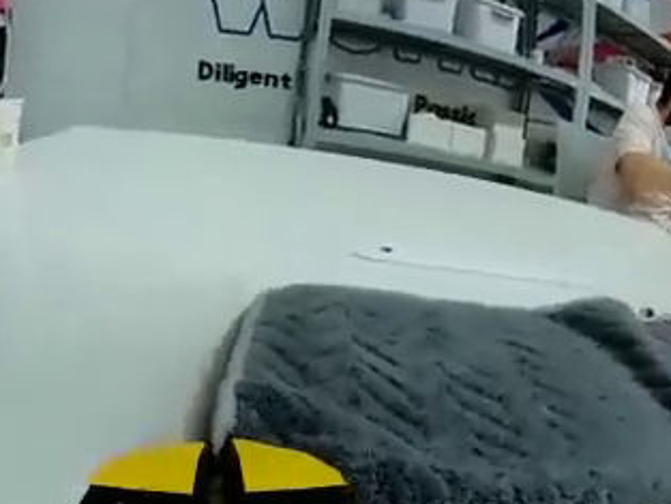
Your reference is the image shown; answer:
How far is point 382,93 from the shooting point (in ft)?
7.283

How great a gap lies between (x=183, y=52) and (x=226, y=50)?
247 mm

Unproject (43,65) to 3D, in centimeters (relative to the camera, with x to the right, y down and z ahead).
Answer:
(-158.5, -108.2, 200.7)

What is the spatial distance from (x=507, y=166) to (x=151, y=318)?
246.7cm

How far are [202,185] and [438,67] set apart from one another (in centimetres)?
253.4

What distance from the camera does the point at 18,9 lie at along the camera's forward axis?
5.959ft

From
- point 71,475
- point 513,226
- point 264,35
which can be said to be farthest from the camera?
point 264,35

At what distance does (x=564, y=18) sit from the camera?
8.725 feet

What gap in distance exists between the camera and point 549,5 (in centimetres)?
258.4

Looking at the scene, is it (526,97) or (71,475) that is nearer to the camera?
(71,475)

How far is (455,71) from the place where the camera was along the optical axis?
2667 mm

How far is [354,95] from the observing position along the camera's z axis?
2196 mm

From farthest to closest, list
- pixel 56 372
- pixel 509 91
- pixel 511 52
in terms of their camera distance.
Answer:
pixel 509 91
pixel 511 52
pixel 56 372

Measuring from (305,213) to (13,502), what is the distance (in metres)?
0.387

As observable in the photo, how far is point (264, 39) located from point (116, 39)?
0.850 m

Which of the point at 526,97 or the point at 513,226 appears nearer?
the point at 513,226

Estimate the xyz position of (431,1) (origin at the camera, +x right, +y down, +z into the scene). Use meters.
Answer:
(0.521, -1.143, 1.869)

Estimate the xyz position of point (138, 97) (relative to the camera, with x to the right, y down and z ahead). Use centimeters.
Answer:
(-108.8, -89.3, 229.3)

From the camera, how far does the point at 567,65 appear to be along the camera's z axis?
2.545 m

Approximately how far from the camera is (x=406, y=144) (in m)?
2.210

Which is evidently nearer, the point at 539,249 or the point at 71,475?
the point at 71,475

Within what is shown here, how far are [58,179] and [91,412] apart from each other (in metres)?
0.376

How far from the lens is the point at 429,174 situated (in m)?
0.937
